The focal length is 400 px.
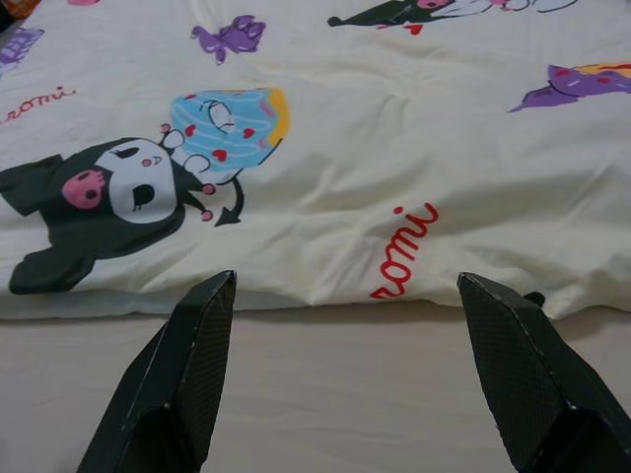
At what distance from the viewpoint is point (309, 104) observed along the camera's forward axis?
0.371 meters

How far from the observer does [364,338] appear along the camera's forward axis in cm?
29.4

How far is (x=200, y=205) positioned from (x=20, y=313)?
174mm

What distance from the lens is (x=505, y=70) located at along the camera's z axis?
352 mm

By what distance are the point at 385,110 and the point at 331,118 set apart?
1.83 inches

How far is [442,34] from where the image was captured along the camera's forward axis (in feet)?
1.349

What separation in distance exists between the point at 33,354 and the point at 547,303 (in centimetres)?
39.1

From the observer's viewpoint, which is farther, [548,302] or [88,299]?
[88,299]

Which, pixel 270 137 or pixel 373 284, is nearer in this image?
pixel 373 284

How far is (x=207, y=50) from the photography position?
0.484 metres

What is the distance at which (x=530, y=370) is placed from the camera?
75 mm

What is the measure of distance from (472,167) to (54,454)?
361 millimetres

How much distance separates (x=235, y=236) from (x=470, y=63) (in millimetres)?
264

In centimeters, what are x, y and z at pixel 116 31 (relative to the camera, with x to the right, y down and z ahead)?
(-26.9, -27.5, 54.8)

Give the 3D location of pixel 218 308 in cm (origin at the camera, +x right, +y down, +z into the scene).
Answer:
(-2.3, 1.8, 9.6)

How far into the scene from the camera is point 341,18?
0.479 m

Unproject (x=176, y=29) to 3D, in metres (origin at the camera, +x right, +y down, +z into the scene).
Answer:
(-0.181, -0.268, 0.528)

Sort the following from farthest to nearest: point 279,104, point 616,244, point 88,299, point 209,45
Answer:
point 209,45 > point 279,104 > point 88,299 > point 616,244

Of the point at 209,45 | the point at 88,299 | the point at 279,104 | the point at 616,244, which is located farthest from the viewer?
the point at 209,45

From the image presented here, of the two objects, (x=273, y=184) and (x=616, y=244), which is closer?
(x=616, y=244)

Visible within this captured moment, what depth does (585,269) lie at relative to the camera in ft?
0.844

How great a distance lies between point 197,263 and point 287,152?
11.6 centimetres

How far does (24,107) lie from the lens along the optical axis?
0.465m
